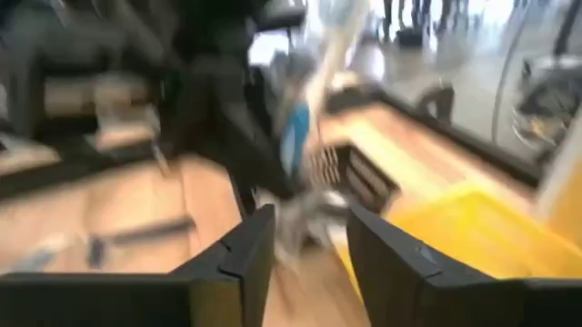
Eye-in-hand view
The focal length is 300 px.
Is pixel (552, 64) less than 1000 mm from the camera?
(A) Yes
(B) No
B
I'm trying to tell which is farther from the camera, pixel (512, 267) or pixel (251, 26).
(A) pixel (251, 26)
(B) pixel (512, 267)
B
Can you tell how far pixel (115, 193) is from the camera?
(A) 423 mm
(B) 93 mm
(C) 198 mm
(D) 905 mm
A
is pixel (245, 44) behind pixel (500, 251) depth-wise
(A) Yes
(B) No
B
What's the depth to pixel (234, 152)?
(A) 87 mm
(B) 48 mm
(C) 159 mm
C
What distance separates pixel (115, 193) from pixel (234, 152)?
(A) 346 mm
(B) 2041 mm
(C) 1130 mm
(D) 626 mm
A
